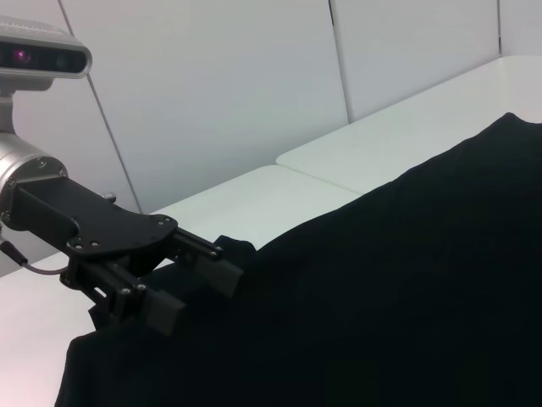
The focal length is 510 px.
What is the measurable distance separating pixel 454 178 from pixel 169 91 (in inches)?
16.47

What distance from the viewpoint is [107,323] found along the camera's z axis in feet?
1.646

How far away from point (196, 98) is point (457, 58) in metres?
0.553

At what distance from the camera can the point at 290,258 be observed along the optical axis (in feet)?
1.769

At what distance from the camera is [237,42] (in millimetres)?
789

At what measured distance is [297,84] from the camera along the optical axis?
2.830ft

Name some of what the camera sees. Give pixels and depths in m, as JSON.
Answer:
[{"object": "shirt", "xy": [406, 280], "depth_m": 0.459}]

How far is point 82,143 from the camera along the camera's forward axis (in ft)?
2.347

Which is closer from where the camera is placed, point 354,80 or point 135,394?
point 135,394

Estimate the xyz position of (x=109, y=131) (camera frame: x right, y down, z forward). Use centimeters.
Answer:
(-23.6, -10.4, 73.1)

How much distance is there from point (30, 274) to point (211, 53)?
398 millimetres

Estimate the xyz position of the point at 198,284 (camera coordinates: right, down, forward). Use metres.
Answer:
(-0.079, 0.081, 0.522)

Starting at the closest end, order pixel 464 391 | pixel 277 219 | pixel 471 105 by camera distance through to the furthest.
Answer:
pixel 464 391, pixel 277 219, pixel 471 105

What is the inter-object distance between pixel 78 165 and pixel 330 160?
364 millimetres

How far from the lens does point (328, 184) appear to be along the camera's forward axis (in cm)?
70.2

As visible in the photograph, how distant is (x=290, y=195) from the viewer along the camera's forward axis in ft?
2.287

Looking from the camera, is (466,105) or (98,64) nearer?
(98,64)

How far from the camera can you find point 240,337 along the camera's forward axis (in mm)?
441
